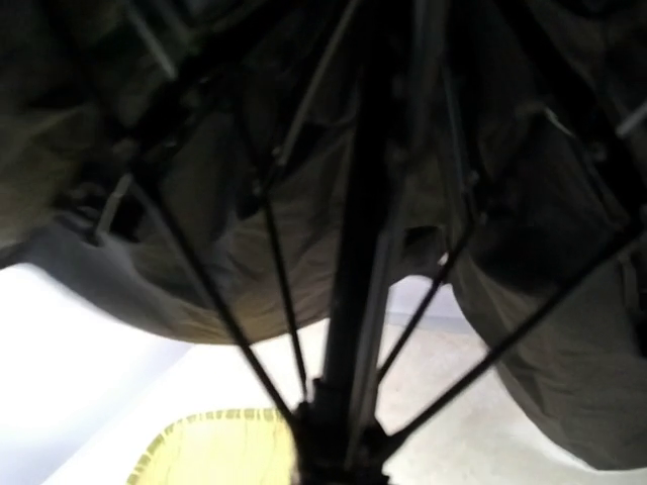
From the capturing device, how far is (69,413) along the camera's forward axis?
69.9 cm

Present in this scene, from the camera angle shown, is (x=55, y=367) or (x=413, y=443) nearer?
(x=413, y=443)

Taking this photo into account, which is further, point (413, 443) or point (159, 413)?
point (159, 413)

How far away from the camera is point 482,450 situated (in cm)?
39.5

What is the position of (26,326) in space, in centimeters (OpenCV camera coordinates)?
(-41.0, 11.8, 66.2)

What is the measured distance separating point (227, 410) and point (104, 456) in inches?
8.19

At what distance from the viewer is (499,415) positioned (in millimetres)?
417

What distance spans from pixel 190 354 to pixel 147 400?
0.098 meters

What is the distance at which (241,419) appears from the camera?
20.43 inches

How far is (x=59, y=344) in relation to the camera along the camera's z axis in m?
0.695

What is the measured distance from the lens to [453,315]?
56.6 centimetres

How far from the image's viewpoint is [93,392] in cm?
72.9

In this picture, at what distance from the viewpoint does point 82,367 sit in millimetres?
718

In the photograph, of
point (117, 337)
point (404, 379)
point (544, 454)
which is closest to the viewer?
point (544, 454)

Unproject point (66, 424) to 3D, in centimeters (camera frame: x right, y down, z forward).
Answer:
(-37.4, 27.0, 69.5)

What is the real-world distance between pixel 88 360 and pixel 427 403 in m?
0.517

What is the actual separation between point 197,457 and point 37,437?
31.6cm

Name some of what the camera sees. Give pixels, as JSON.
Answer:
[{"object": "runner", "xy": [334, 449]}]
